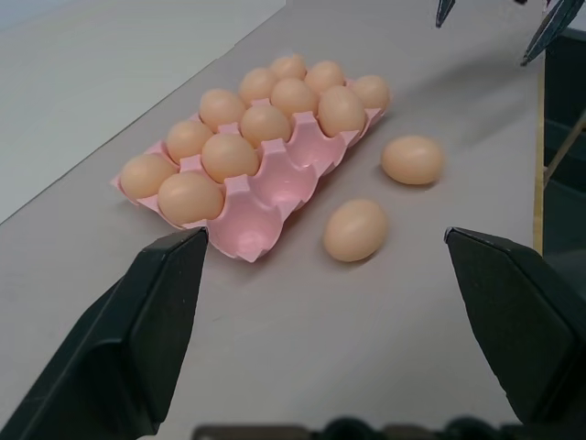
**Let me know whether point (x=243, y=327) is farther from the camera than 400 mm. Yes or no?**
No.

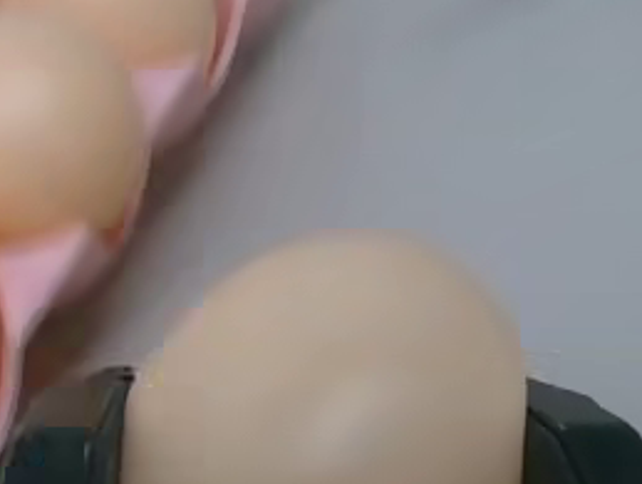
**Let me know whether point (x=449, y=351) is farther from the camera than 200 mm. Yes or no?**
No.

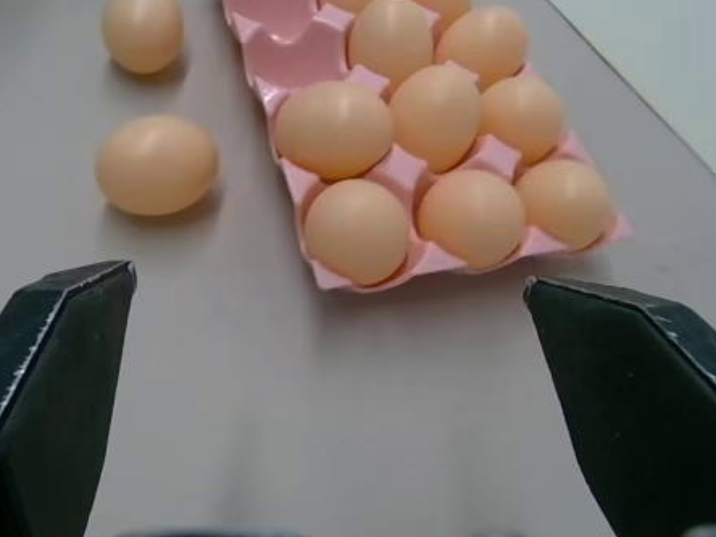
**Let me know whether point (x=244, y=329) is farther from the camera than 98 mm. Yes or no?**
Yes.

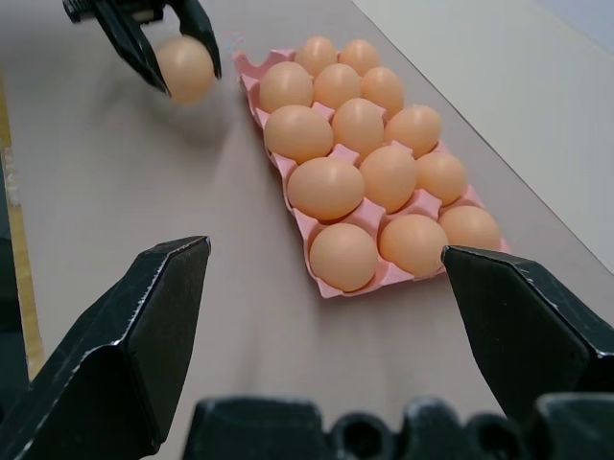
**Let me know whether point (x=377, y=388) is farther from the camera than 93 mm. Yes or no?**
Yes.

